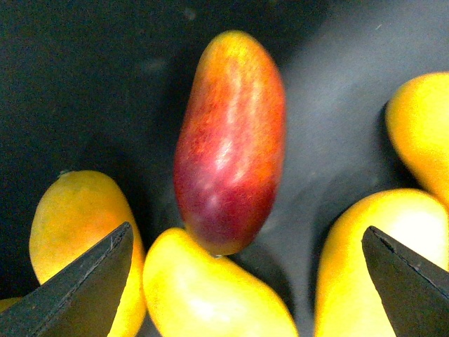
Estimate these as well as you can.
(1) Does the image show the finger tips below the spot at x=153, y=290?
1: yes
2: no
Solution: 2: no
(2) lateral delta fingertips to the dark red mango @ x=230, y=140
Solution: 0.5 centimeters to the left
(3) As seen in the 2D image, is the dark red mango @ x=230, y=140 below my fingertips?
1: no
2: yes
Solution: 1: no
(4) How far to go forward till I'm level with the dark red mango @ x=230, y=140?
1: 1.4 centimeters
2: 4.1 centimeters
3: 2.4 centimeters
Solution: 2: 4.1 centimeters
